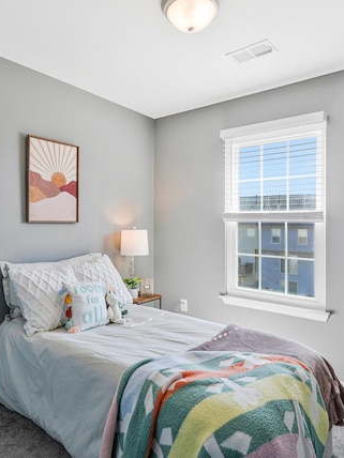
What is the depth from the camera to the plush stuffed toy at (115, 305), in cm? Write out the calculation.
Edge pixels: (113, 291), (117, 324)
Actual size parallel to the image plane ≈ 23.6 cm
Apparent size = √((117 − 113)² + (324 − 291)²) = 33 px
Focal length ≈ 330 px
Distance = focal length × actual size / apparent size = 330 × 23.6 / 33 = 236.0 cm
